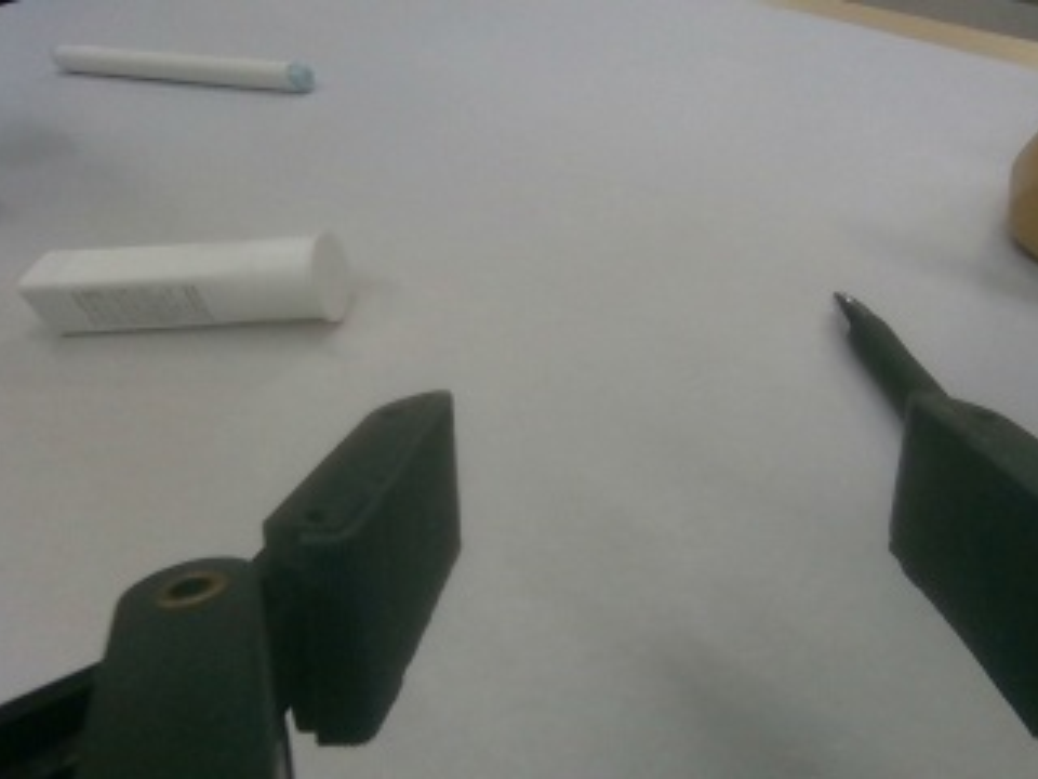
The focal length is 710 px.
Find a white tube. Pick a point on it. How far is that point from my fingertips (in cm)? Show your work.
Where the fingertips would meet: pixel (671, 431), depth ≈ 11.2 cm
White tube: pixel (144, 287), depth ≈ 20.4 cm
Forward = object depth − fingertip depth = 20.4 − 11.2 = 9.2 cm
Right of the fingertips ≈ -14.6 cm
Down from the fingertips ≈ -3.7 cm
Total distance = √(forward² + right² + down²) = √(9.2² + (-14.6)² + (-3.7)²) = 17.6 cm
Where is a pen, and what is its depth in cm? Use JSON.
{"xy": [896, 368], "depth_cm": 18.5}
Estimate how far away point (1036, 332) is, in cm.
20.5
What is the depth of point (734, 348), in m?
0.204
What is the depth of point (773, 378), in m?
0.195
